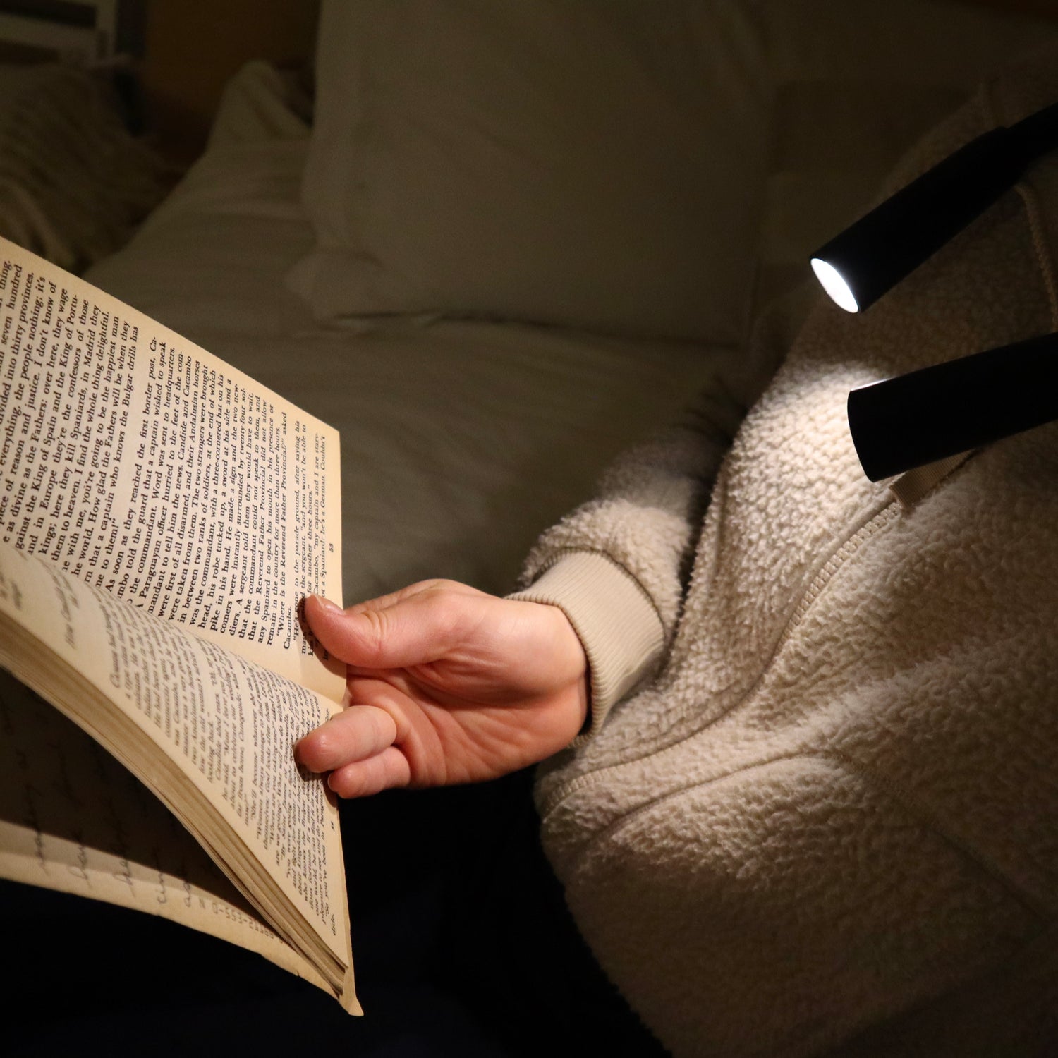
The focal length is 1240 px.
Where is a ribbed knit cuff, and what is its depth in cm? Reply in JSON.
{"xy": [602, 623], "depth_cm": 69.2}
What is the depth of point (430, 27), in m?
0.988
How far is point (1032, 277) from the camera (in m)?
0.620
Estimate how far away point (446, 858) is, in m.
0.766
